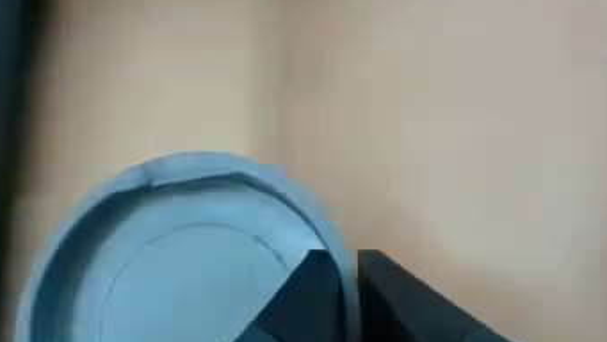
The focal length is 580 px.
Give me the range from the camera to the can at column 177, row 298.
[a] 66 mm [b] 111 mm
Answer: b
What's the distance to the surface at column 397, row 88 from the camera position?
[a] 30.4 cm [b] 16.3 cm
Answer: b
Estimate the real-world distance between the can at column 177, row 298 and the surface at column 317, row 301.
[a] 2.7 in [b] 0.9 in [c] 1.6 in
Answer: c
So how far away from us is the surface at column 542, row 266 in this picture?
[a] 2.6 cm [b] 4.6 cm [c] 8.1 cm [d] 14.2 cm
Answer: d
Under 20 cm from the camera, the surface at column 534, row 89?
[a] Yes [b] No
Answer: a
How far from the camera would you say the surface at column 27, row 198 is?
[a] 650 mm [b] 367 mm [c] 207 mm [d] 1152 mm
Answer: c
